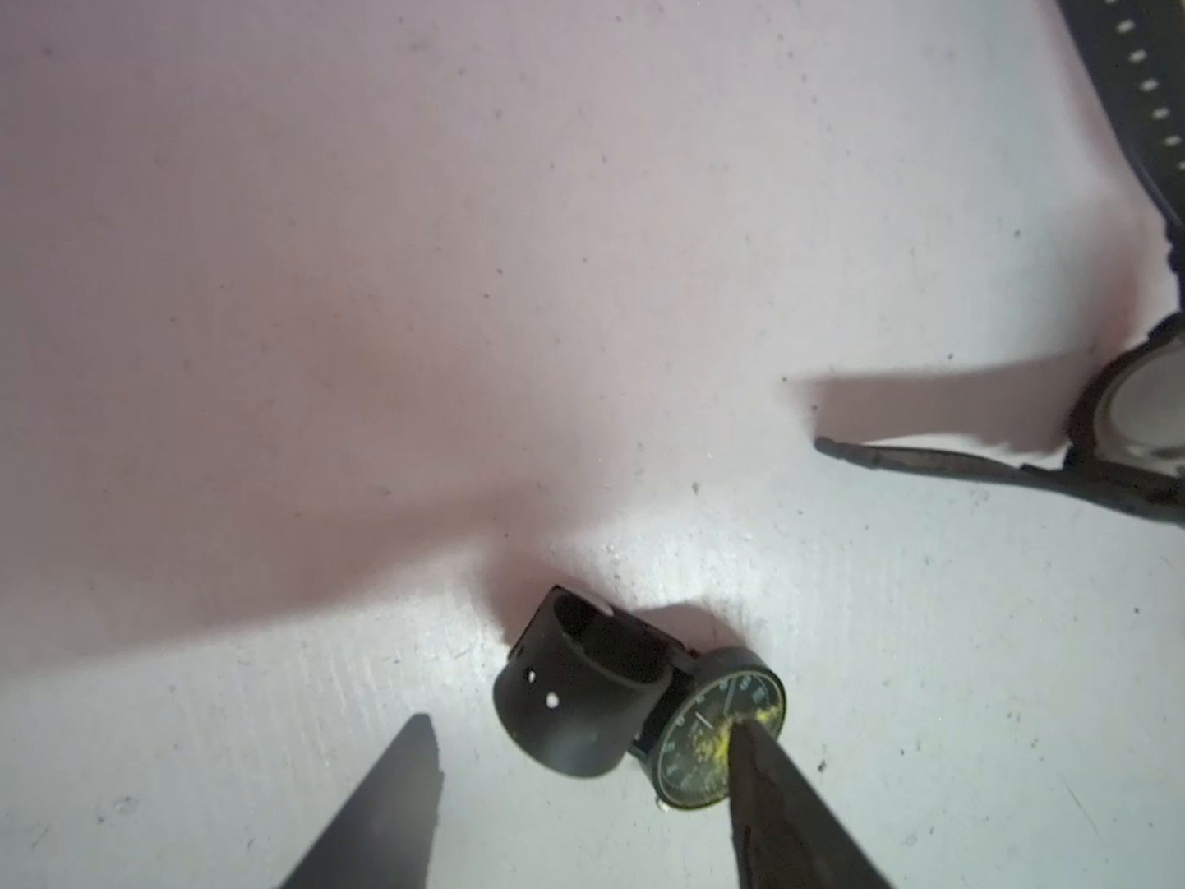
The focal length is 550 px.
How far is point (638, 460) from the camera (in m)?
0.127
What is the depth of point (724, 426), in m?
0.131
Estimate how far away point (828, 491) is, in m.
0.143
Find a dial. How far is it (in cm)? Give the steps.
Location: (742, 694)
Opposite edges: (662, 800), (769, 672)
Size in pixels = √((769 - 662)² + (800 - 672)²) = 167 px
Real size ≈ 3.9 cm
Depth = focal length × real size / size in pixels = 550 × 3.9 / 167 = 12.8 cm
